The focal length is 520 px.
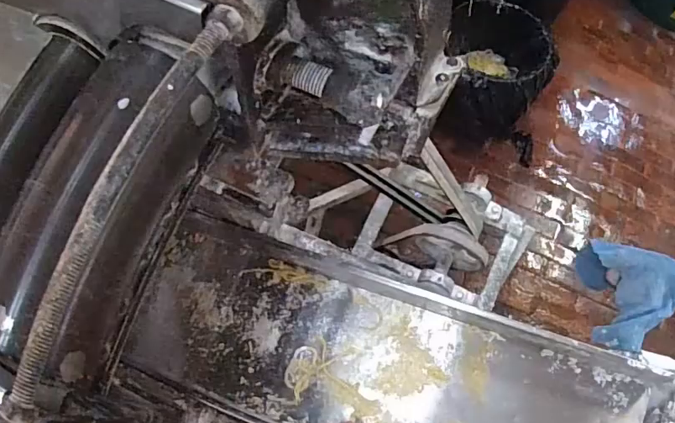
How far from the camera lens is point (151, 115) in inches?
11.36

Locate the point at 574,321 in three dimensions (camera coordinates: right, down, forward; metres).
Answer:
(0.673, 0.308, 1.342)

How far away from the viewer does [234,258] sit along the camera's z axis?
867 millimetres

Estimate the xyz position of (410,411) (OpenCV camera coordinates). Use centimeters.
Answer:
(10.1, 29.4, 72.1)

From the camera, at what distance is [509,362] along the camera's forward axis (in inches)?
28.52

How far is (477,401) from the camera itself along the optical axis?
0.725m

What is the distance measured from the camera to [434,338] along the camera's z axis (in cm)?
76.2

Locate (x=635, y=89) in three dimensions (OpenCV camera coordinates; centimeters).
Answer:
(106.4, -50.8, 168.1)

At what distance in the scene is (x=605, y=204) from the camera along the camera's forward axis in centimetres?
149.8

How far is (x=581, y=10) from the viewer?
5.908ft

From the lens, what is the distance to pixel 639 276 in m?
0.712

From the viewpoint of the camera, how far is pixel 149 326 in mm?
842
